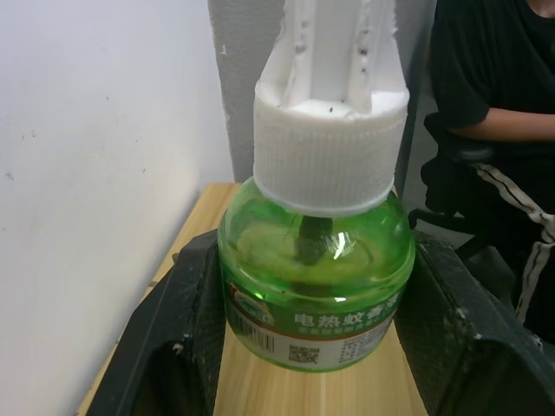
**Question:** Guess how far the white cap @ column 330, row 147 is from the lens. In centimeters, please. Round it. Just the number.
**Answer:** 6

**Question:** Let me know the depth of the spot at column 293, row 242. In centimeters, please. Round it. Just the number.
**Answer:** 6

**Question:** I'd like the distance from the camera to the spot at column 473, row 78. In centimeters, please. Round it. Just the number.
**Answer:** 78

